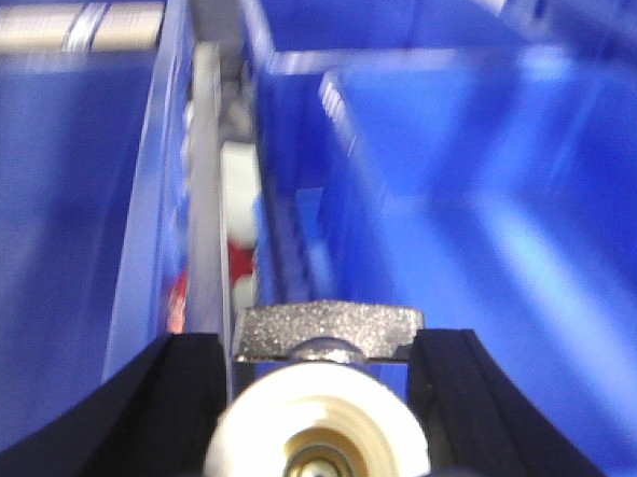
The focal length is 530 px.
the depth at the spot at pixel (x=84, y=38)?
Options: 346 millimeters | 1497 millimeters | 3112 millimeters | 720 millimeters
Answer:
720 millimeters
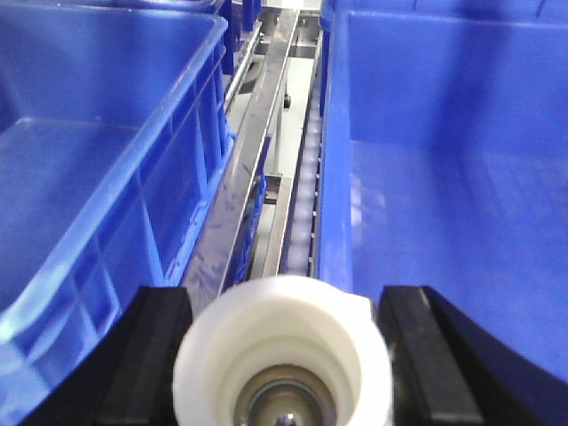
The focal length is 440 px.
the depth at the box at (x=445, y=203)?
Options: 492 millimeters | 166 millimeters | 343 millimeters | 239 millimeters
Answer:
492 millimeters
